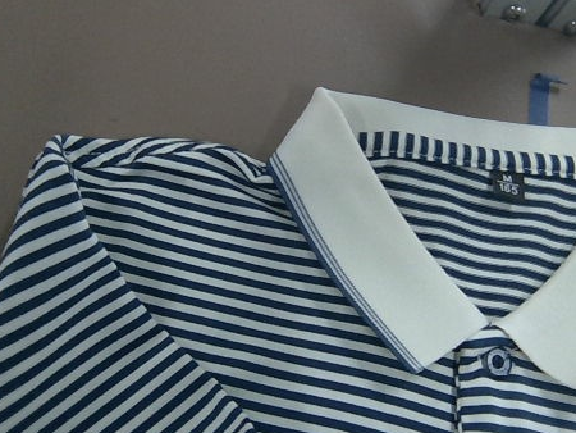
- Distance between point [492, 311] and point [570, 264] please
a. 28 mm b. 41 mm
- b
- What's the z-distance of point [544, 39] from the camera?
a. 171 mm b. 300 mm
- b
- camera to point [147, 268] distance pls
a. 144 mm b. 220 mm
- b
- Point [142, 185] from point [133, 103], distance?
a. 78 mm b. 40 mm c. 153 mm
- b
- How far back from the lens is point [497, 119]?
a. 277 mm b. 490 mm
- a
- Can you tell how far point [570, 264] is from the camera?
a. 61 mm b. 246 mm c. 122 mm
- b
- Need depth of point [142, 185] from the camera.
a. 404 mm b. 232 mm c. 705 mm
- b
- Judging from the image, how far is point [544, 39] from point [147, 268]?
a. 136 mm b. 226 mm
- b
